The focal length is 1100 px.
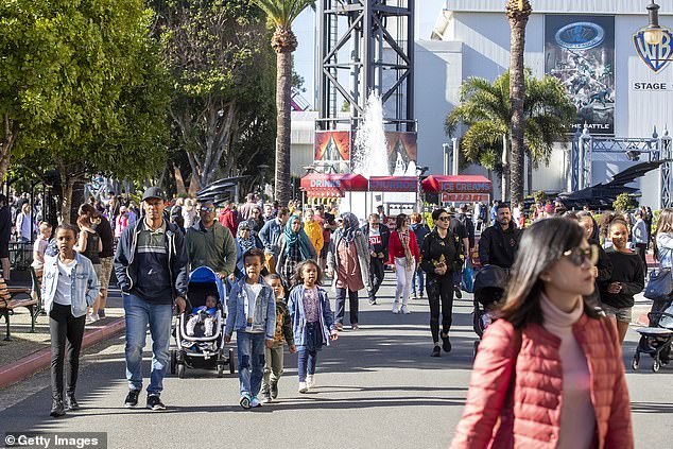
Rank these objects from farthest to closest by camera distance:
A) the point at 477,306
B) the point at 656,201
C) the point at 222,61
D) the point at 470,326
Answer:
1. the point at 656,201
2. the point at 222,61
3. the point at 470,326
4. the point at 477,306

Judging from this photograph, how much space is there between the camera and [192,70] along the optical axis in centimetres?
5303

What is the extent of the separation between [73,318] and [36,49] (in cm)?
702

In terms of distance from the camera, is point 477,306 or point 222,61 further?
point 222,61

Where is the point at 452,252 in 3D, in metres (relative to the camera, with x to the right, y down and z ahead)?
(1.46, 0.35, 13.88)

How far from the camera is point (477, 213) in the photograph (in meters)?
46.5

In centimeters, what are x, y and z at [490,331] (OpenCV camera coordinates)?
(56, 39, 402)

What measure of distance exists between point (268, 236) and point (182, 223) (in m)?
3.37

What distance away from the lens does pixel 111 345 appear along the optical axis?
1516 centimetres

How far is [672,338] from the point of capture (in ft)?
42.3

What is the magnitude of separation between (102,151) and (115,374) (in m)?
13.4

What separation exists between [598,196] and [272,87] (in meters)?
19.8

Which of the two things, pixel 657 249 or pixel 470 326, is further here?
pixel 470 326

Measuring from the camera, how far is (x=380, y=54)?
5788 centimetres

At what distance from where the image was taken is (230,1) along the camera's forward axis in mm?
52719

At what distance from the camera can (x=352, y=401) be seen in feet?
34.6

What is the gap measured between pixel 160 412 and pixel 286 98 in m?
29.2

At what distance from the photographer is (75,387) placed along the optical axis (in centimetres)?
1102

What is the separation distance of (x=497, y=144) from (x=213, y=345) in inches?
2254

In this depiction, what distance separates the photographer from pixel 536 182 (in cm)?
7900

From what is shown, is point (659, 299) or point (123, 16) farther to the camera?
point (123, 16)

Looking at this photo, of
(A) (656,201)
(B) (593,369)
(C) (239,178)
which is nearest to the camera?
(B) (593,369)

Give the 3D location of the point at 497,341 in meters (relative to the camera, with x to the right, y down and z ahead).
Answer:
(0.58, 0.42, 3.95)
